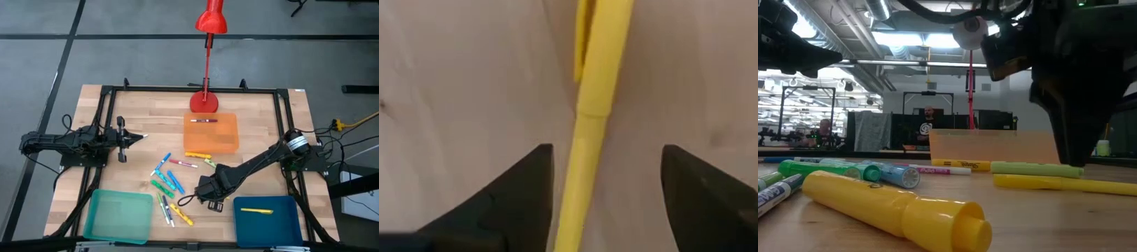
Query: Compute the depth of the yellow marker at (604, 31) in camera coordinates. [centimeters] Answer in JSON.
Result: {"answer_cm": 11.3}
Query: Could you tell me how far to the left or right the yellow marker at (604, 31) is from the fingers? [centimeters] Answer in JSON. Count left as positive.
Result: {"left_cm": 0.3}
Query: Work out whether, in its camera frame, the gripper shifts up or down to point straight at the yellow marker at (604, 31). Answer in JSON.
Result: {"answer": "up"}
